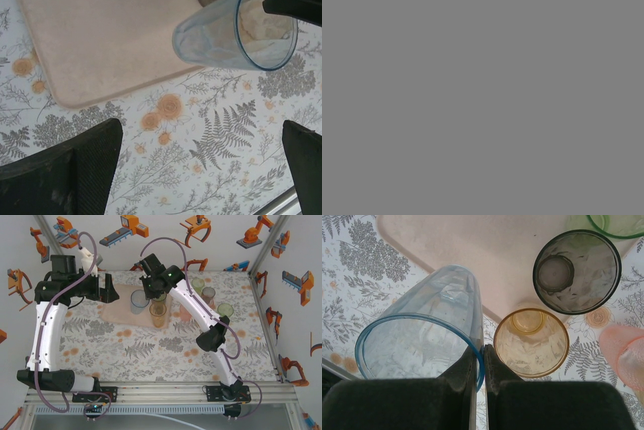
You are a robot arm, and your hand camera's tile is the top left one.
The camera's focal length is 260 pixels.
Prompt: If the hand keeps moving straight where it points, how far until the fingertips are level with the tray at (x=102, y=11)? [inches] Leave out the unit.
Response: 12.0

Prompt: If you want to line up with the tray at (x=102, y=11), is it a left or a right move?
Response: left

